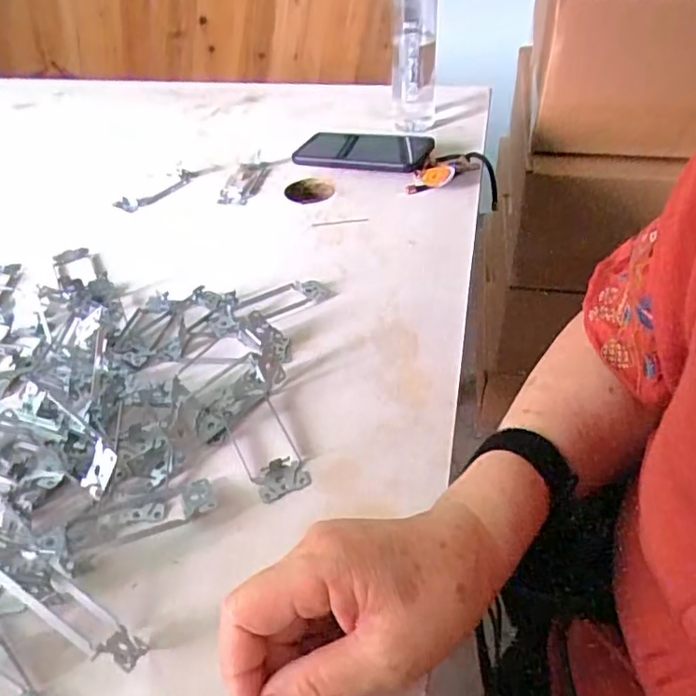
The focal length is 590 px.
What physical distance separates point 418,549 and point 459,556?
20 mm

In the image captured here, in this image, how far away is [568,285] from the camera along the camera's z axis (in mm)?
982

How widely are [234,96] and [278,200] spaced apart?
0.296 metres

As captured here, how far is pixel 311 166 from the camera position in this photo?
702 mm

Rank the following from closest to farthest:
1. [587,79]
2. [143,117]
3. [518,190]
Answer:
[587,79] < [143,117] < [518,190]

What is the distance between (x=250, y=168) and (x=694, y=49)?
0.699 m

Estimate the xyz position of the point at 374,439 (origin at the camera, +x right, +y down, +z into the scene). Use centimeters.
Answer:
(1.9, 6.5, 41.3)

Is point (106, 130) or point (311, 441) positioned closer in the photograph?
point (311, 441)

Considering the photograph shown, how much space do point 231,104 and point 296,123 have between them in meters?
0.096

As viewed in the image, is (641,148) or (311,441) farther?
(641,148)

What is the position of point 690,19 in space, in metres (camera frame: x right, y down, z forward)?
(0.492, -0.472, 0.842)

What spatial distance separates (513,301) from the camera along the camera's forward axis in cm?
102.2

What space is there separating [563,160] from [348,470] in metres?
0.633

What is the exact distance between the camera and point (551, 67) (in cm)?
78.8

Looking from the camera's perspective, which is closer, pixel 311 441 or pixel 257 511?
pixel 257 511

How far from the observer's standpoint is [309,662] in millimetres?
258

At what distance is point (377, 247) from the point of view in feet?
1.934

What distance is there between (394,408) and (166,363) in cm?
18.9

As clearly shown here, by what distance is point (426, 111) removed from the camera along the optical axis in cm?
76.8

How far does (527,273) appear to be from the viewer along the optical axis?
947 millimetres

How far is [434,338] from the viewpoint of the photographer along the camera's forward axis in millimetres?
486

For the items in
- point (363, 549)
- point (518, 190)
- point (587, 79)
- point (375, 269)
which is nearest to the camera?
point (363, 549)

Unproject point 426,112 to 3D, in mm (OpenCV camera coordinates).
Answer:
(103, -309, 769)
